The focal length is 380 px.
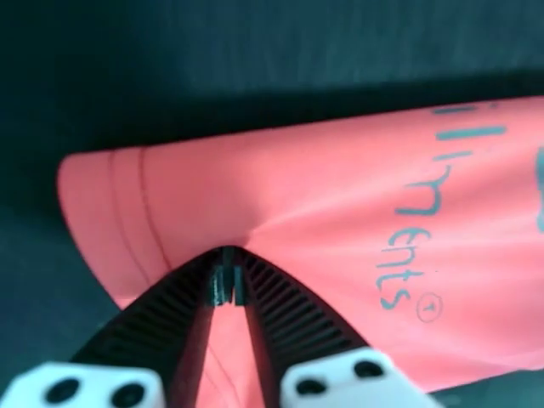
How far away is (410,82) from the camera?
13.2 cm

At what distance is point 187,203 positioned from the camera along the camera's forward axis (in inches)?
5.19

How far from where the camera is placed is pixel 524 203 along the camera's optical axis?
14.3 cm

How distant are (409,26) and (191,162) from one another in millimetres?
83

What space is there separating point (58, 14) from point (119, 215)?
0.208ft

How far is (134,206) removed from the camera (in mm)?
131

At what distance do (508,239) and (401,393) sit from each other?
108mm

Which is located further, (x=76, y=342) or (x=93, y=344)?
(x=76, y=342)

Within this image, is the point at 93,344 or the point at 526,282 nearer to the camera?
the point at 93,344

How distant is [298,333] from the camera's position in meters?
0.09

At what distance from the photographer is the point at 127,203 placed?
0.13 meters

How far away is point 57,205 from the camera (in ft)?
0.46

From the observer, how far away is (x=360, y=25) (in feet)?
0.40

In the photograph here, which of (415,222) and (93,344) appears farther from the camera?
(415,222)

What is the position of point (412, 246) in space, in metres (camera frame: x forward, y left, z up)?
(0.152, -0.056, -0.015)

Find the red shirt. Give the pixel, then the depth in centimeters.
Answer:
(340,230), 14.3 centimeters

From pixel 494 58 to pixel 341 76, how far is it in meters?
0.05

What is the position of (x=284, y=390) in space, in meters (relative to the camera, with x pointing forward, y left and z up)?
(0.074, -0.002, -0.035)
